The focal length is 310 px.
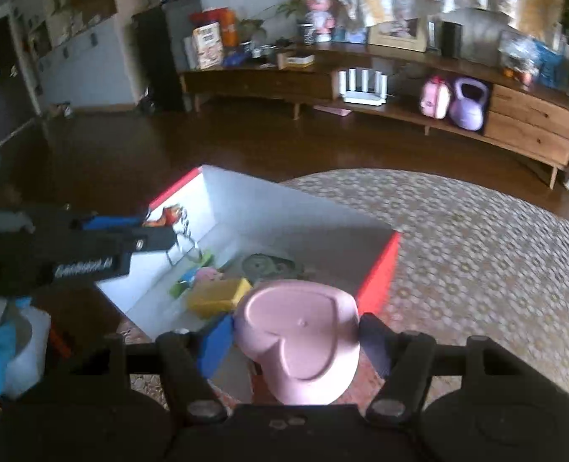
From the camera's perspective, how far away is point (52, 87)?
3.020 meters

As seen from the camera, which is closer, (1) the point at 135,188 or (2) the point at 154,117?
(1) the point at 135,188

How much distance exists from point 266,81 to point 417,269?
1665 millimetres

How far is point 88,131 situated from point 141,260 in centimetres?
284.0

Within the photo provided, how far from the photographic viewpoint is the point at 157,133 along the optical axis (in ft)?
6.664

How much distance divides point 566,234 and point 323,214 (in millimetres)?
451

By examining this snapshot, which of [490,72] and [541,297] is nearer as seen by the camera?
[541,297]

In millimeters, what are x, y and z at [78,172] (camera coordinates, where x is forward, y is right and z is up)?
(1846, -1468, 429)

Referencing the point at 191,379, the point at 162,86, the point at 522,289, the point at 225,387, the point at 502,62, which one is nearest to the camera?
the point at 191,379

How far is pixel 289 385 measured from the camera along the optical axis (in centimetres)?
11.6

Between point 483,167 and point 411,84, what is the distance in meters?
0.644

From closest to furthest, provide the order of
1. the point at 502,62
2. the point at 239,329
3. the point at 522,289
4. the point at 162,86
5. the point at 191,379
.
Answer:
the point at 191,379 → the point at 239,329 → the point at 522,289 → the point at 502,62 → the point at 162,86

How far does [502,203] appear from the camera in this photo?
1.467ft

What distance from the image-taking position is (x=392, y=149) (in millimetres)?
1522

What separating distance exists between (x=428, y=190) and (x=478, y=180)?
1058 millimetres

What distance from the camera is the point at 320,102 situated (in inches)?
65.21

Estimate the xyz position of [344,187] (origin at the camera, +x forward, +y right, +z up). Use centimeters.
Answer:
(51.4, 10.0, 7.4)

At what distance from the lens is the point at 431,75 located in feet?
4.519

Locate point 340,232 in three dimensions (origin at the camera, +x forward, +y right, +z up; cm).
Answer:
(33.0, 6.0, -0.1)

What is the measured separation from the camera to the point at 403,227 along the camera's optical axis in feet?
1.415

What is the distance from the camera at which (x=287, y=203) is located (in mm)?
355

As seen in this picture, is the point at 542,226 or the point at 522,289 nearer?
the point at 522,289

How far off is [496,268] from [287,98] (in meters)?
1.637
